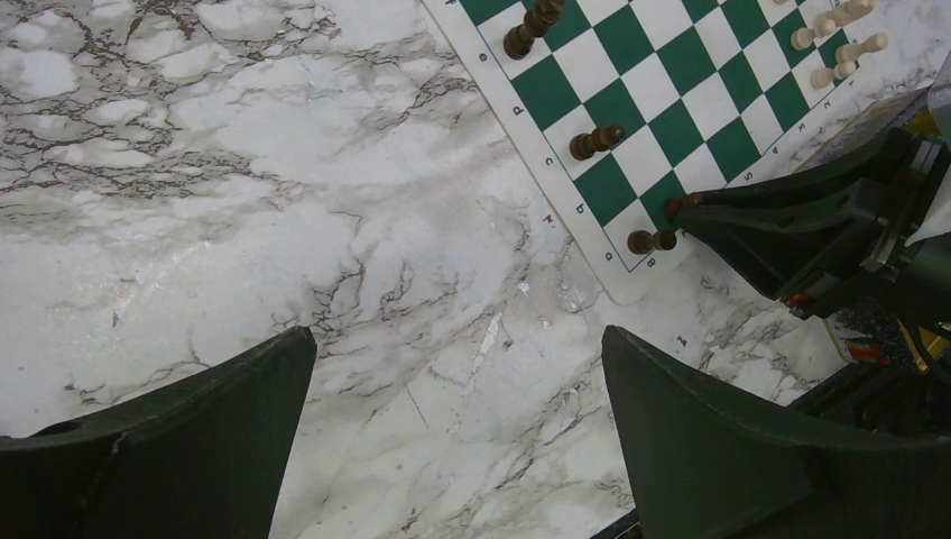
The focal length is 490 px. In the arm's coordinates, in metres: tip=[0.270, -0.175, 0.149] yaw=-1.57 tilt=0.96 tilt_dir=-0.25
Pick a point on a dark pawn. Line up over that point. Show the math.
Dark pawn: pixel (592, 143)
Where the gripper would land: (385, 319)
Error right in the picture ≈ 0.120 m
Error up in the picture ≈ 0.106 m
Picture right, in the arm's axes = (cos(yaw), sin(yaw)) = (cos(-1.57), sin(-1.57)) = (0.001, -1.000)
Picture up, in the arm's axes = (-sin(yaw), cos(yaw)) = (1.000, 0.001)
Move = error right × picture right + error up × picture up = 0.120 × (0.001, -1.000) + 0.106 × (1.000, 0.001) = (0.106, -0.120) m
New position = tip + move = (0.270, -0.175) + (0.106, -0.120) = (0.376, -0.295) m
Length of the move = √(0.106² + (-0.120)²) = 0.160 m
Lined up before the move (within 0.02 m)? 0.160 ≥ 0.02, so no
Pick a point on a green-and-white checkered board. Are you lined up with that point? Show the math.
Green-and-white checkered board: pixel (684, 70)
Where the gripper would land: (385, 319)
Error right in the picture ≈ 0.211 m
Error up in the picture ≈ 0.175 m
Picture right, in the arm's axes = (cos(yaw), sin(yaw)) = (cos(-1.57), sin(-1.57)) = (0.001, -1.000)
Picture up, in the arm's axes = (-sin(yaw), cos(yaw)) = (1.000, 0.001)
Move = error right × picture right + error up × picture up = 0.211 × (0.001, -1.000) + 0.175 × (1.000, 0.001) = (0.175, -0.211) m
New position = tip + move = (0.270, -0.175) + (0.175, -0.211) = (0.445, -0.386) m
Length of the move = √(0.175² + (-0.211)²) = 0.274 m
Lined up (within 0.02 m)? 0.274 ≥ 0.02, so no
